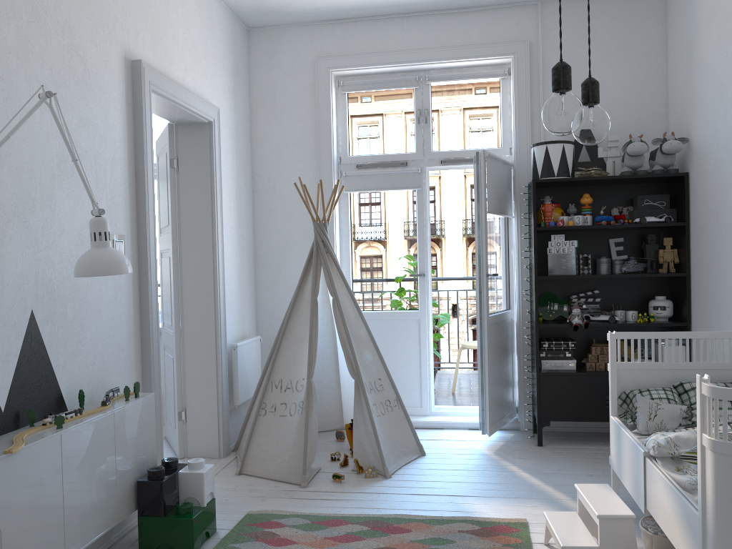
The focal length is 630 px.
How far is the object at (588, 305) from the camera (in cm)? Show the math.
Edge pixels: (571, 308), (601, 300)
Real span ≈ 19.9 cm
Span in the image = √((601 - 571)² + (308 - 300)²) = 31 px
Depth = focal length · real span / span in the image = 630 · 19.9 / 31 = 404.4 cm
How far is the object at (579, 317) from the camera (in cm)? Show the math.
Edge pixels: (573, 304), (585, 329)
Real span ≈ 16.8 cm
Span in the image = √((585 - 573)² + (329 - 304)²) = 28 px
Depth = focal length · real span / span in the image = 630 · 16.8 / 28 = 378.0 cm
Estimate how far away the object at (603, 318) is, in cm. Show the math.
Edge pixels: (584, 317), (617, 319)
Real span ≈ 20.8 cm
Span in the image = √((617 - 584)² + (319 - 317)²) = 33 px
Depth = focal length · real span / span in the image = 630 · 20.8 / 33 = 397.1 cm
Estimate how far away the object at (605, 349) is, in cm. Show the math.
Edge pixels: (589, 348), (637, 352)
Real span ≈ 31.4 cm
Span in the image = √((637 - 589)² + (352 - 348)²) = 48 px
Depth = focal length · real span / span in the image = 630 · 31.4 / 48 = 412.1 cm
